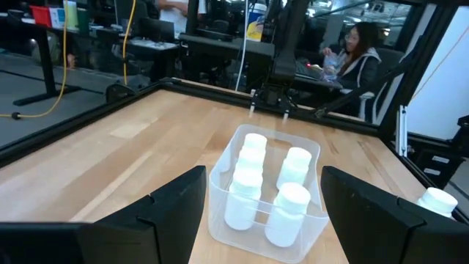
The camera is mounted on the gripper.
So how long's the white bottle at <283, 224> in cm?
7.3 cm

need width of the white bottle at <283, 224>
Give it in cm.
3.3 cm

